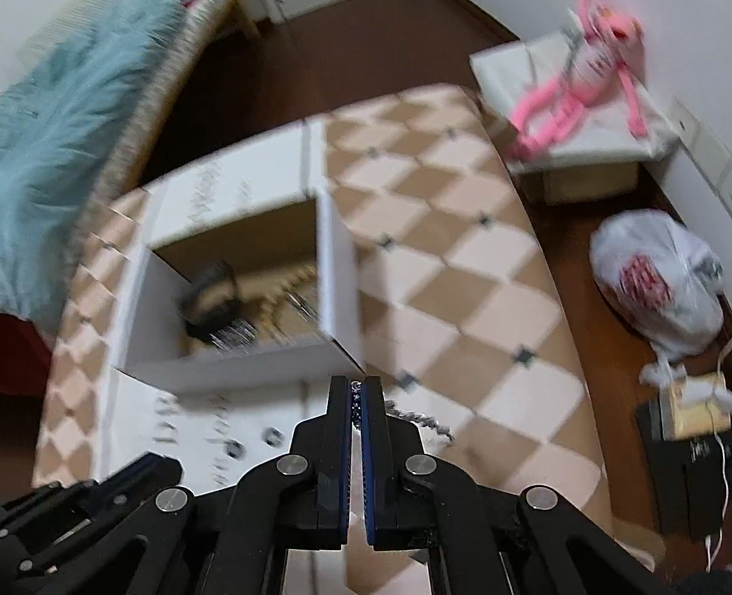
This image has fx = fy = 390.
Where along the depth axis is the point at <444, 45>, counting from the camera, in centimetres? 126.8 centimetres
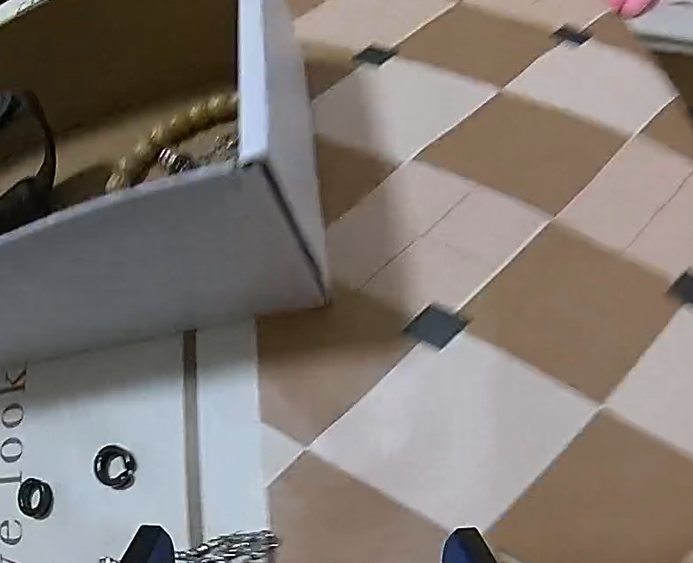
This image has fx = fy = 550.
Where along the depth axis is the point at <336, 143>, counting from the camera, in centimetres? 19.4 centimetres
